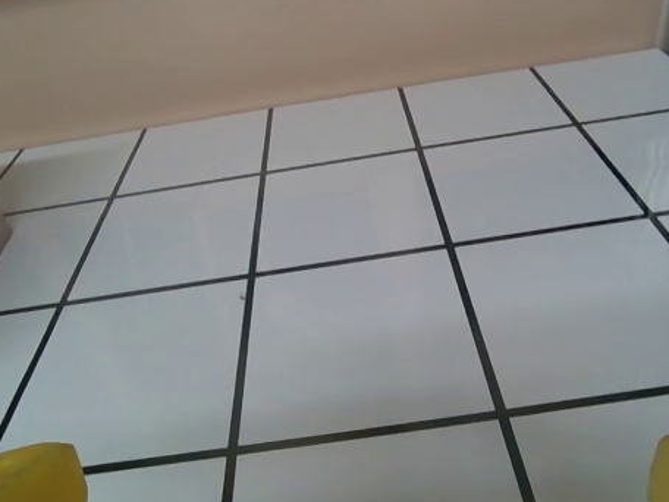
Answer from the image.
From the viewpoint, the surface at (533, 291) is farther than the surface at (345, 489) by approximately 6 cm.
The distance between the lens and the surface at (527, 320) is 24 cm.
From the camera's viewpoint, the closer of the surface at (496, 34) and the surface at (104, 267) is the surface at (104, 267).
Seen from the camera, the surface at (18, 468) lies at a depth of 8 cm.
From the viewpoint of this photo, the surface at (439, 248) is 29 cm away.
